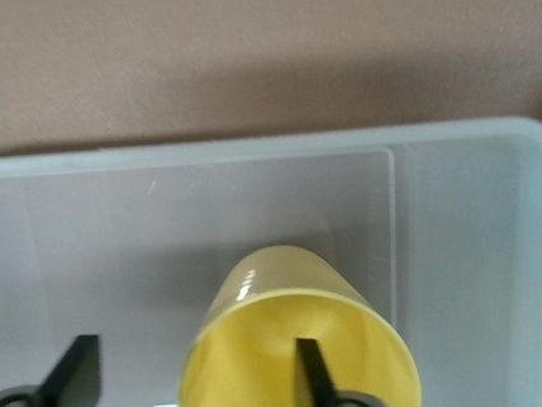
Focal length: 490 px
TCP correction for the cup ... right 11 mm, then down 23 mm
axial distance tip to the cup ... 26 mm
